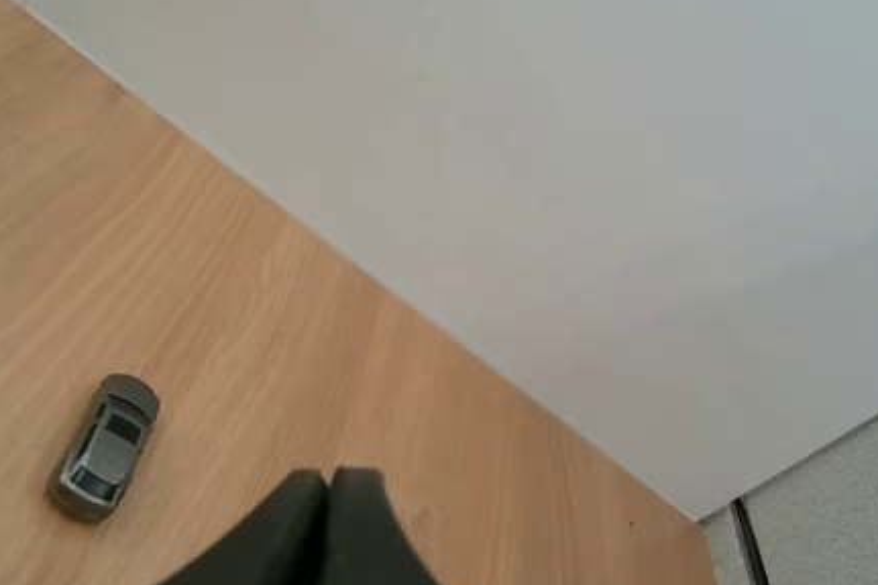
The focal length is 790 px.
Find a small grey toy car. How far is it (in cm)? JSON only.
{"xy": [88, 482], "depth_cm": 29.0}
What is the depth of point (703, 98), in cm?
44.5
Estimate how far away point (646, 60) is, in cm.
43.8
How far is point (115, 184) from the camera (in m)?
0.426
